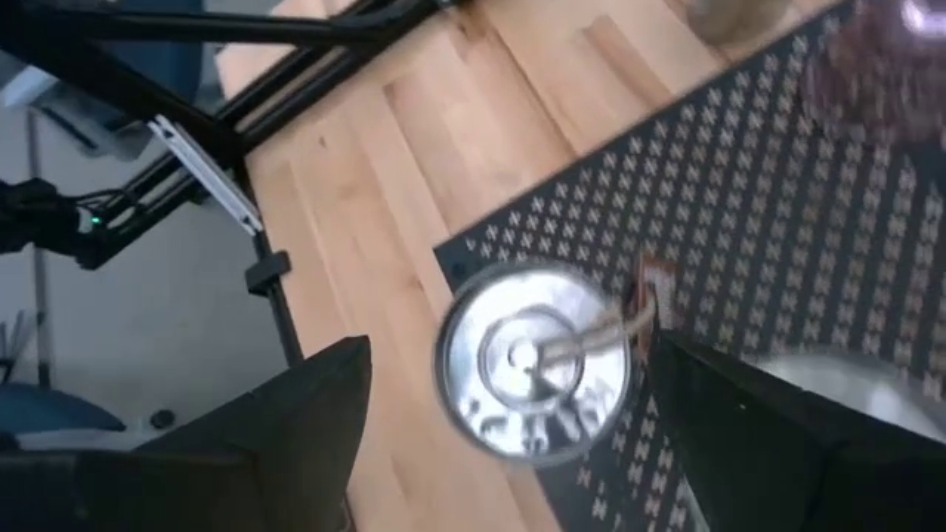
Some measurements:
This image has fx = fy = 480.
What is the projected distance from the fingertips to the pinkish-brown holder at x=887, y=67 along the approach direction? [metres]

0.135 metres.

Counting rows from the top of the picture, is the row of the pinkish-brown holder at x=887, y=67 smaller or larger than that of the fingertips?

Smaller.

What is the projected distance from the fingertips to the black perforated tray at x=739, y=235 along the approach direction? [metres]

0.139 metres.

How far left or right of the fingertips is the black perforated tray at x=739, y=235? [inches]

5.0 inches to the right.

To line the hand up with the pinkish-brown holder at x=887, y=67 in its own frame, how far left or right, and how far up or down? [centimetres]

17.6 centimetres to the right and 6.6 centimetres up.

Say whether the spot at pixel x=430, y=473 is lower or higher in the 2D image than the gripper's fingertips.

Lower.

